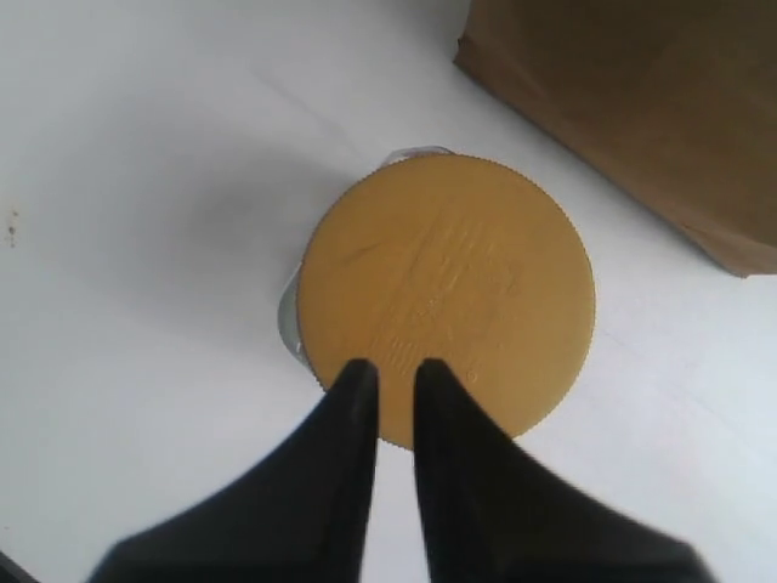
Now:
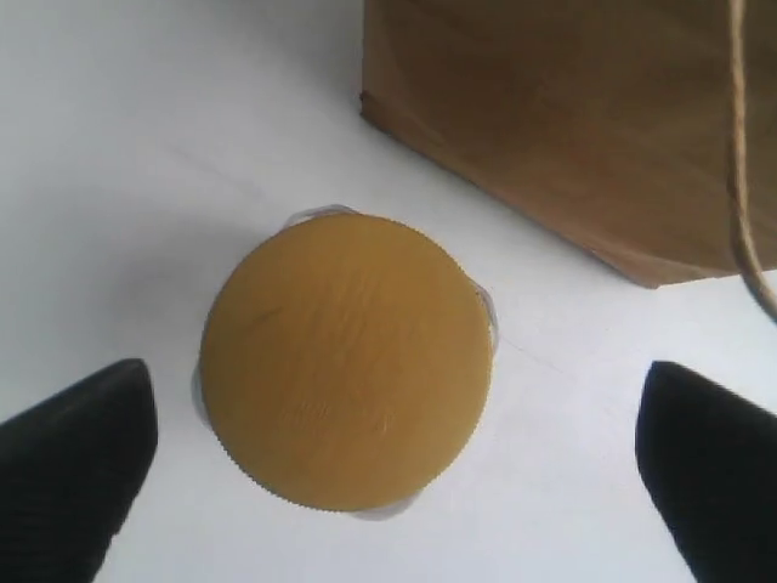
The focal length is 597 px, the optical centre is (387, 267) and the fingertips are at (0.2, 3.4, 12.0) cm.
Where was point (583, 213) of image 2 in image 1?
[686, 186]
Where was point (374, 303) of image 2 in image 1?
[478, 248]
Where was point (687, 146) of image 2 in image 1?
out of view
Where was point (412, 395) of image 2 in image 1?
[506, 347]
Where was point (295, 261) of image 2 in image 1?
[399, 198]
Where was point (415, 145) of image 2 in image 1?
[509, 98]
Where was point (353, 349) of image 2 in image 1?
[451, 293]
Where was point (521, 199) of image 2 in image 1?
[618, 165]
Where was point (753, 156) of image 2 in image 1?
out of view
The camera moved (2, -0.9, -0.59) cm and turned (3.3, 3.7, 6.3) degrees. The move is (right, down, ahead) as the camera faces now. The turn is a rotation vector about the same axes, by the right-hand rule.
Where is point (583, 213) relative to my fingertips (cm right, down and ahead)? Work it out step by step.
Same point in image 1: (686, 186)
Lens distortion: small
Without the rotation = (686, 186) rotated by (-3.3, -3.7, -6.3) degrees = (629, 194)
Disparity in x = 629 − 583 = 46 px
Pixels from centre = 629 − 387 = 242 px
Depth = (focal length × move right − pixels from centre × move ahead) / disparity = (597 × 2 − 242 × (-0.59)) / 46 = (1194 − (-142.78)) / 46 = 1336.78 / 46 = 29.1 cm
Right of the camera = (x − centre x) × depth / focal length = (583 − 387) × 29.1 / 597 = 9.6 cm
Down from the camera = (y − centre y) × depth / focal length = (213 − 267) × 29.1 / 597 = -2.6 cm
From the fingertips = (right, down, depth) − fingertips = (9.6, -2.6, 29.1) − (0.2, 3.4, 12.0) = (9.4, -6.0, 17.1) cm
Between the fingers? no
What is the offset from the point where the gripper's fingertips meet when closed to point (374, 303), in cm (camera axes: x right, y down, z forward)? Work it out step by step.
Same point in image 1: (478, 248)
Lens distortion: small
Without the rotation = (478, 248) rotated by (-3.3, -3.7, -6.3) degrees = (438, 275)
Disparity in x = 438 − 374 = 64 px
Pixels from centre = 438 − 387 = 51 px
Depth = (focal length × move right − pixels from centre × move ahead) / disparity = (597 × 2 − 51 × (-0.59)) / 64 = (1194 − (-30.09)) / 64 = 1224.09 / 64 = 19.1 cm
Right of the camera = (x − centre x) × depth / focal length = (374 − 387) × 19.1 / 597 = -0.4 cm
Down from the camera = (y − centre y) × depth / focal length = (303 − 267) × 19.1 / 597 = 1.2 cm
From the fingertips = (right, down, depth) − fingertips = (-0.4, 1.2, 19.1) − (0.2, 3.4, 12.0) = (-0.6, -2.2, 7.1) cm
Between the fingers? no
